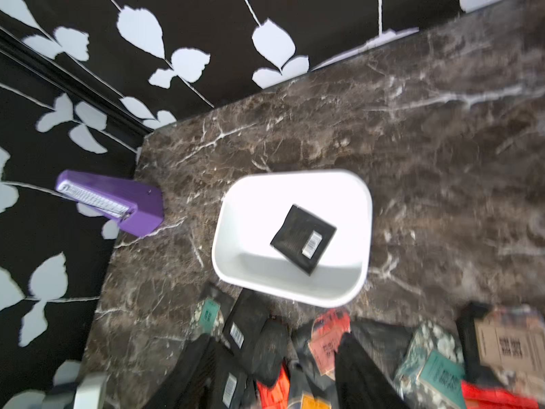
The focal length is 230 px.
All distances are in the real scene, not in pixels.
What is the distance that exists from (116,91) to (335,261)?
69.9 cm

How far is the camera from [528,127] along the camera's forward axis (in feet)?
0.91

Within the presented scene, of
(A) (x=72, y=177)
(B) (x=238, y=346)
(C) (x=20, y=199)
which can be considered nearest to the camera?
(B) (x=238, y=346)

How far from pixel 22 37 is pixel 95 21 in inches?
8.04

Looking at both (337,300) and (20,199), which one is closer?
(337,300)

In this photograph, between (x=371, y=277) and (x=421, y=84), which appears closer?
(x=371, y=277)

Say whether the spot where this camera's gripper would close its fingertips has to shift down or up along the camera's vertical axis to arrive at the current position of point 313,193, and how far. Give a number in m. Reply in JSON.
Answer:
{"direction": "up", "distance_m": 0.069}

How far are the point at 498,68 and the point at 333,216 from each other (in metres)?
0.29

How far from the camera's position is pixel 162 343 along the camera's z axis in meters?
0.46

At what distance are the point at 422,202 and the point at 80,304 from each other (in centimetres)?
81.3

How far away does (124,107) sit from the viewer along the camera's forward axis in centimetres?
68.9

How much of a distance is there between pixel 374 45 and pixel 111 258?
793mm

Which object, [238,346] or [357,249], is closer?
[357,249]

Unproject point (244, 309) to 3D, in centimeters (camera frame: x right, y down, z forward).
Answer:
(-4.7, 16.5, 38.2)

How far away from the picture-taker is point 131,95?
64.2 centimetres

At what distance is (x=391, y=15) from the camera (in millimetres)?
392

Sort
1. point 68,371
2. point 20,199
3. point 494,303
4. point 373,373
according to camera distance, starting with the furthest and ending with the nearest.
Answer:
1. point 68,371
2. point 20,199
3. point 494,303
4. point 373,373

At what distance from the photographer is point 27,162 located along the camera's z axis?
53.9 cm

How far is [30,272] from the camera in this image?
53.1 centimetres

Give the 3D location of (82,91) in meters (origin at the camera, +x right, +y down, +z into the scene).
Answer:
(-0.514, -0.284, 0.625)

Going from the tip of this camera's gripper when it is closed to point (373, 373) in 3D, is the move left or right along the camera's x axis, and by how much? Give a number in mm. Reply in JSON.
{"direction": "right", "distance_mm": 29}

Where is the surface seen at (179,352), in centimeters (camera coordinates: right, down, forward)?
(-17.7, 26.2, 43.0)

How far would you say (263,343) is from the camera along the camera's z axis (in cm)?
33.9

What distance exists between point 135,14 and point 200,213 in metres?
0.38

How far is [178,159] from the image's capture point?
620 millimetres

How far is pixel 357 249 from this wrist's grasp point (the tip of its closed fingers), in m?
0.26

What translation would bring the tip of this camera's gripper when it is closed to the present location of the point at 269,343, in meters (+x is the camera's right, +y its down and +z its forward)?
(-0.005, 0.138, 0.239)
